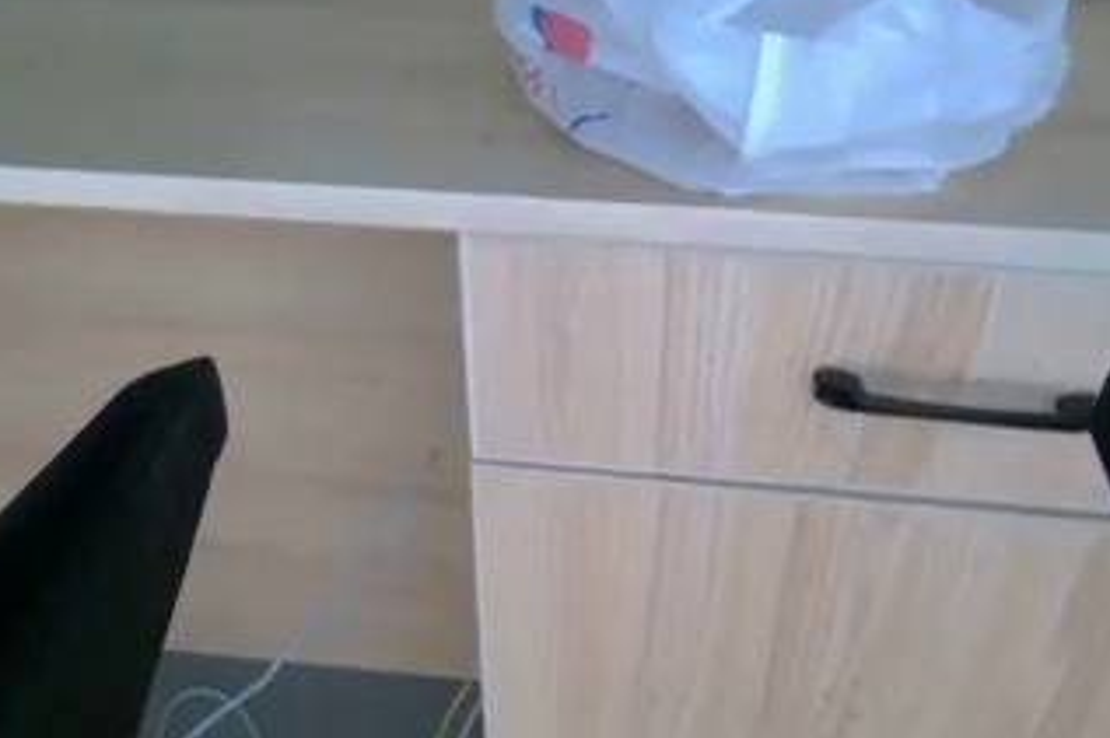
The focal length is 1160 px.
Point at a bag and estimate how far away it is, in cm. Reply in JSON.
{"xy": [761, 75], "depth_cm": 37.4}
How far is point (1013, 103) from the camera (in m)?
0.419
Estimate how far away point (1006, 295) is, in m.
0.440
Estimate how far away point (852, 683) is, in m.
0.588
